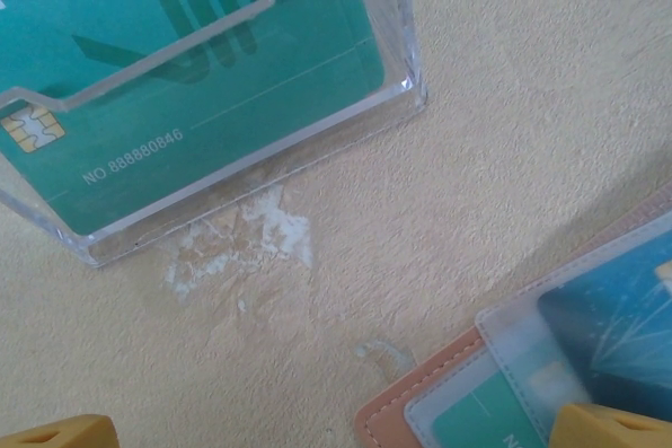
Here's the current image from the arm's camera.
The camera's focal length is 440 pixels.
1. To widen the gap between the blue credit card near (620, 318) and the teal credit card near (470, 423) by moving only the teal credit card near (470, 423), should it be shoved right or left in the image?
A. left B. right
A
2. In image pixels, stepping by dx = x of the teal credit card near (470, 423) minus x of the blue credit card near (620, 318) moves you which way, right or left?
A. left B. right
A
